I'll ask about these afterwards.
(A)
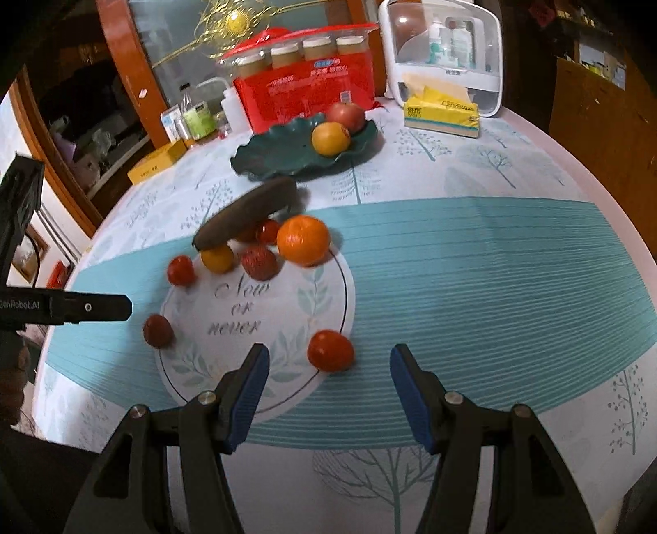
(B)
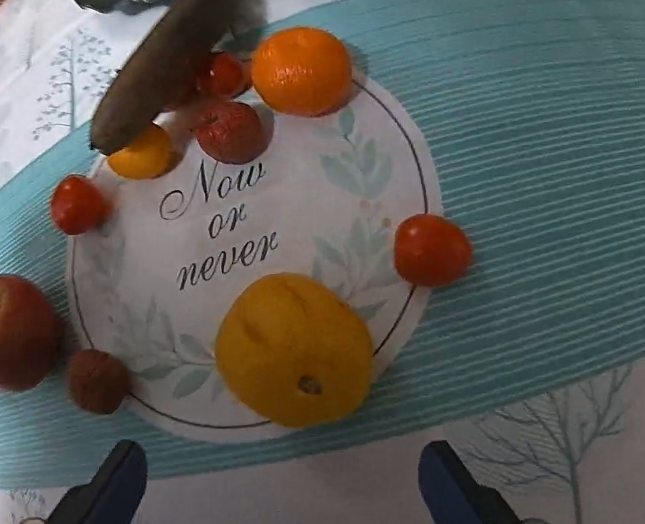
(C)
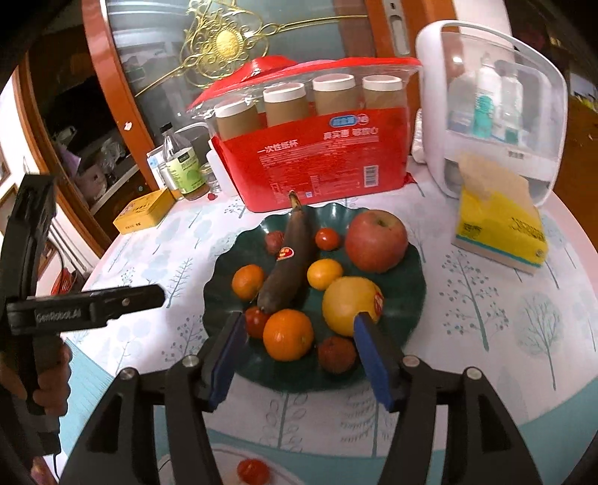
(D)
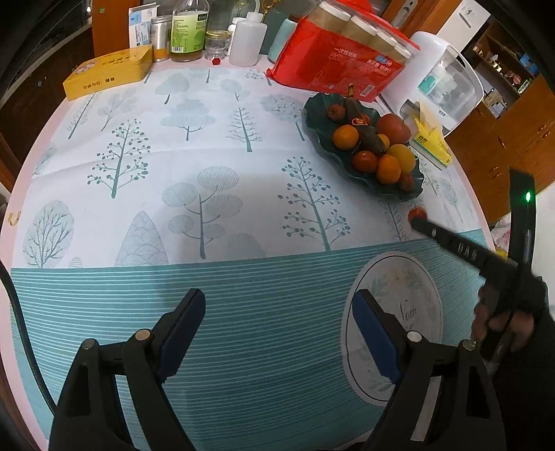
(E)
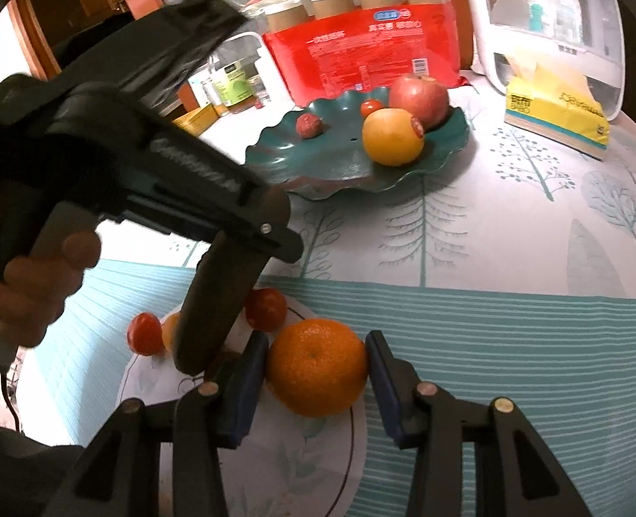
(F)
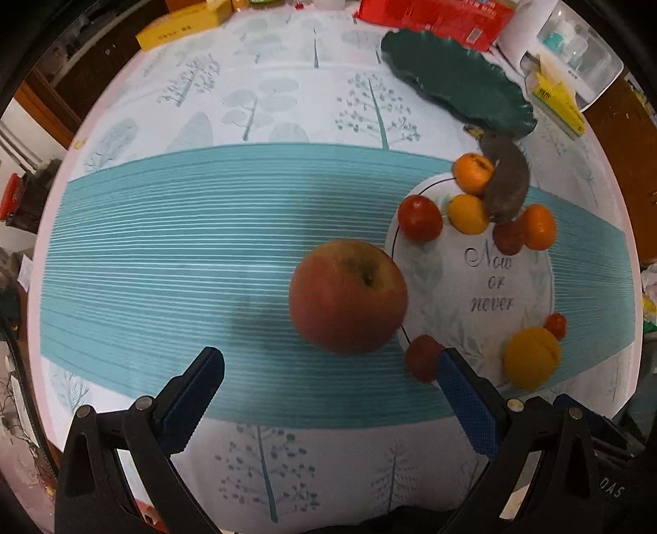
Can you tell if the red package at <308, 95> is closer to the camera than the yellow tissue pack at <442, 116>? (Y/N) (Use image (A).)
N
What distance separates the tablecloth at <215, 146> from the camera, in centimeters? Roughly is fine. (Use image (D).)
24
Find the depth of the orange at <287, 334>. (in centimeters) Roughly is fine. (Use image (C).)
18
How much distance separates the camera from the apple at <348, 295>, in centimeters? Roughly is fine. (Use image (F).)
12
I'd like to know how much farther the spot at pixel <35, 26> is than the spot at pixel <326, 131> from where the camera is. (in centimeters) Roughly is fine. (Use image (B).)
12
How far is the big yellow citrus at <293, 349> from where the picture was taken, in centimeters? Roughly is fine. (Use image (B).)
12
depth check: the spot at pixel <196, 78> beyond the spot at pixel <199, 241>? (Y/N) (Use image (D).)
Y
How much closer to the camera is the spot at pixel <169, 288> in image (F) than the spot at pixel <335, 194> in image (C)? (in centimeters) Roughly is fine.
18
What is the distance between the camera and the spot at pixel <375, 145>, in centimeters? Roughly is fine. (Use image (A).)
34
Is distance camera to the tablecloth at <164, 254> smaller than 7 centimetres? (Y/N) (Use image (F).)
N
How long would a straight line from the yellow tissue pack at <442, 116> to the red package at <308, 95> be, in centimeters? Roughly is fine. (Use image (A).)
27
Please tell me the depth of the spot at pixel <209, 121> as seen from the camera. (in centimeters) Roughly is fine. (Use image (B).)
17
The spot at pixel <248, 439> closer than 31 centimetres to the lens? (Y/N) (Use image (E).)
Y
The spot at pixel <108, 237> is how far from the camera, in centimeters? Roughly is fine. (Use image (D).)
16
